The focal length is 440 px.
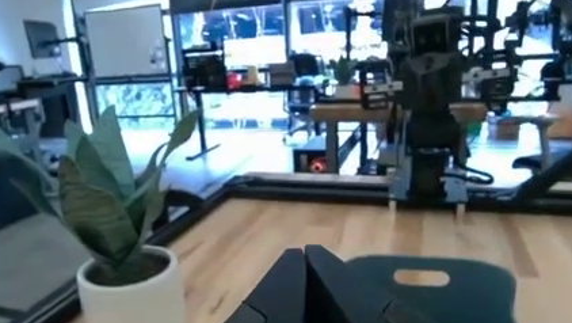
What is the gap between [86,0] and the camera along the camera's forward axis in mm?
4684

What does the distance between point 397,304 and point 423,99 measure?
53.2 centimetres

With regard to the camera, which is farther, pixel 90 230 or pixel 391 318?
pixel 90 230

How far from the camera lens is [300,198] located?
2.742 feet

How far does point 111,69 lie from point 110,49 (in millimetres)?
193

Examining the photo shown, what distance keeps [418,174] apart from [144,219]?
1.645 ft

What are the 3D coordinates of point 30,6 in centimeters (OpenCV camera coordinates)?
(-229.9, -139.6, 387.6)

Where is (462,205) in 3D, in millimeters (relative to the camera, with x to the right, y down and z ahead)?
(285, 72, 723)

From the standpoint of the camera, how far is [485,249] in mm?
588

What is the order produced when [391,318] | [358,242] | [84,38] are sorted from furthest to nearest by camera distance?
[84,38], [358,242], [391,318]

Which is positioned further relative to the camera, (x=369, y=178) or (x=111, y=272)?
(x=369, y=178)

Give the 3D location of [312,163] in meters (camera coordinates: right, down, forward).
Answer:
(0.168, 0.016, 2.902)

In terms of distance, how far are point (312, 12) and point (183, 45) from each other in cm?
137.8

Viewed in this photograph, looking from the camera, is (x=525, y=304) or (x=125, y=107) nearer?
(x=525, y=304)

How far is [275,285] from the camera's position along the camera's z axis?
80mm

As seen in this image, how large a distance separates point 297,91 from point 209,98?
3.009ft

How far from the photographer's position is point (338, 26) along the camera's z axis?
14.086 feet

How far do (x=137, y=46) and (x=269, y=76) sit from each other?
136.2 centimetres

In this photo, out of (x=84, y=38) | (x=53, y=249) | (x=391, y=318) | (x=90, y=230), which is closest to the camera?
(x=391, y=318)

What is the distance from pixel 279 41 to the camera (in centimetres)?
446.9

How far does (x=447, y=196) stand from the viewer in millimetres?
745

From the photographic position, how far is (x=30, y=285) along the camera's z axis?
2.02 m

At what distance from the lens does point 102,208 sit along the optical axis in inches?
13.53
